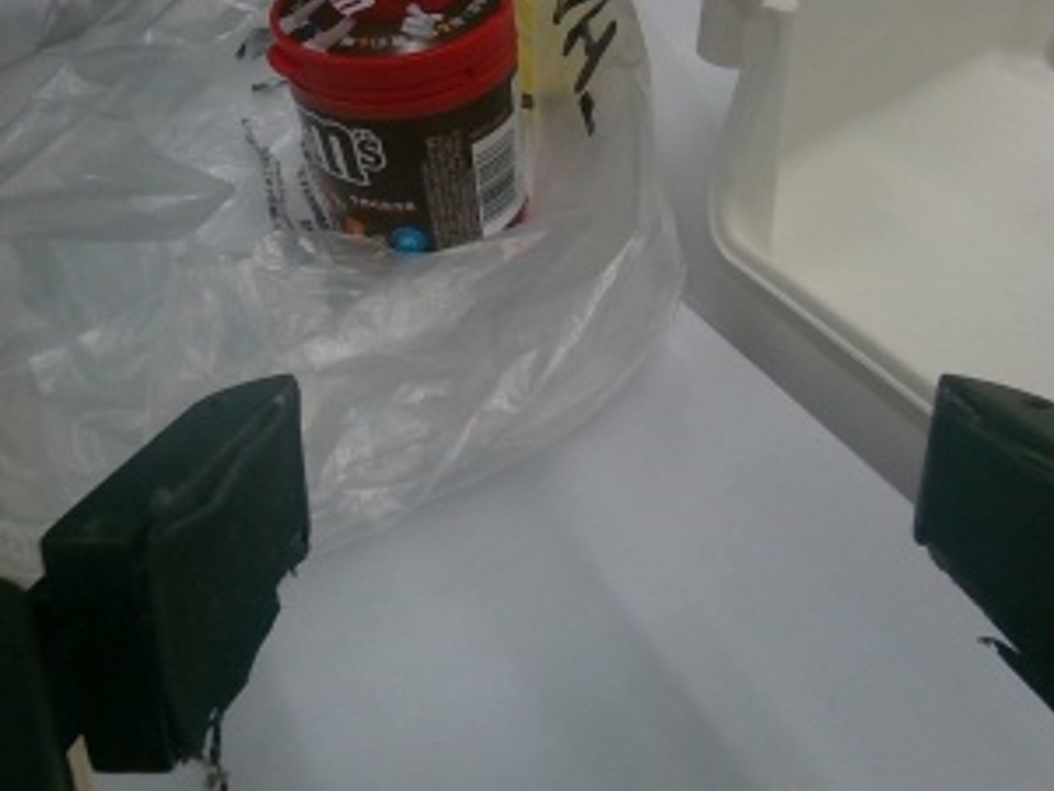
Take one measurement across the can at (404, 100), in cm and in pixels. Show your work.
True size ≈ 5.8 cm
Endpoints: (298, 107), (515, 94)
Size in pixels = sqrt((515 - 298)^2 + (107 - 94)^2) = 217 px
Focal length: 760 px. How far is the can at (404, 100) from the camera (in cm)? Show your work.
Depth = focal length * true size / size in pixels = 760 * 5.8 / 217 = 20.3 cm
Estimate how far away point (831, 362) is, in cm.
19.6
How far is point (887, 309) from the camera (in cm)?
22.1
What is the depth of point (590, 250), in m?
0.182
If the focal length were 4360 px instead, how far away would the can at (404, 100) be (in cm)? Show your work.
Depth = focal length * true size / size in pixels = 4360 * 5.8 / 217 = 116.5 cm
